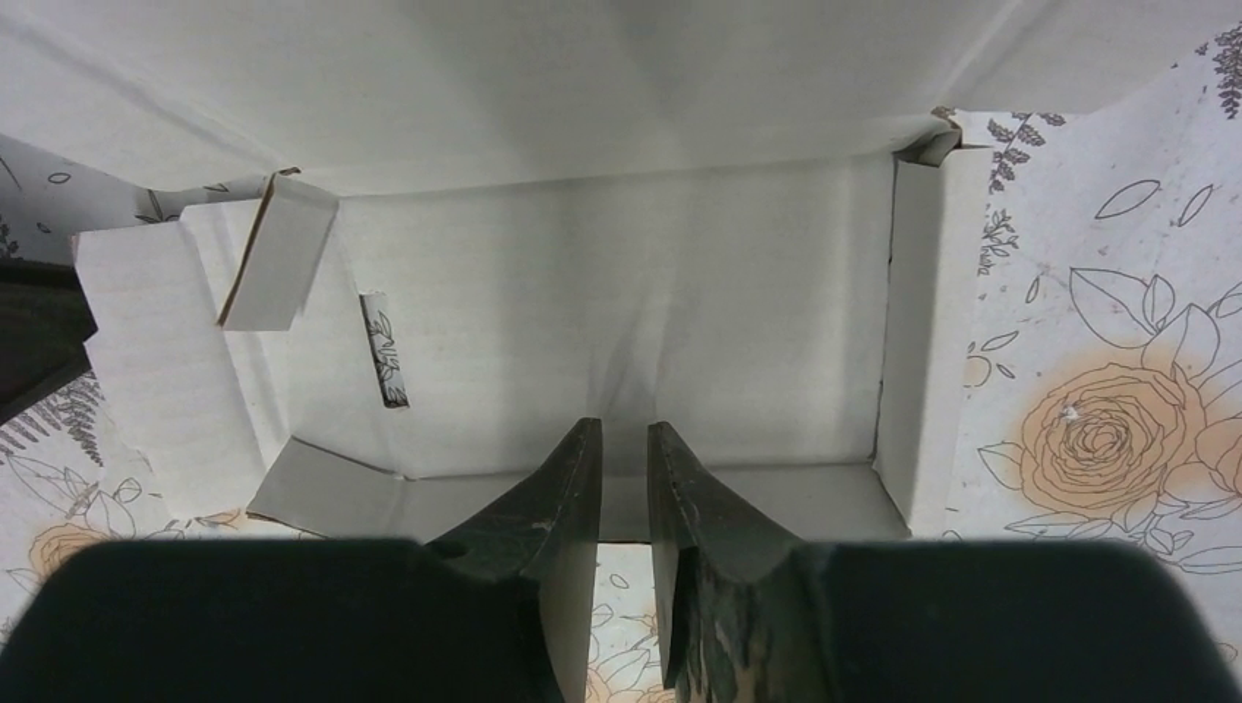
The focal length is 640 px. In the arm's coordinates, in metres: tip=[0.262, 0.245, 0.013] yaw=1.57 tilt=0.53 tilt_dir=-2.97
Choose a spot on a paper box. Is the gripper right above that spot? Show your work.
Paper box: pixel (610, 198)
Where the gripper would land: (627, 422)
Offset right in the image ≈ -0.003 m
Offset up in the image ≈ 0.054 m
Image right, in the arm's axes = (cos(yaw), sin(yaw)) = (cos(1.57), sin(1.57)) = (0.001, 1.000)
Image up, in the arm's axes = (-sin(yaw), cos(yaw)) = (-1.000, 0.001)
Move = offset right × image right + offset up × image up = -0.003 × (0.001, 1.000) + 0.054 × (-1.000, 0.001) = (-0.054, -0.003) m
New position = tip + move = (0.262, 0.245) + (-0.054, -0.003) = (0.208, 0.242) m
Distance to move = √((-0.054)² + (-0.003)²) = 0.054 m
Lined up (within 0.02 m)? 0.054 ≥ 0.02, so no
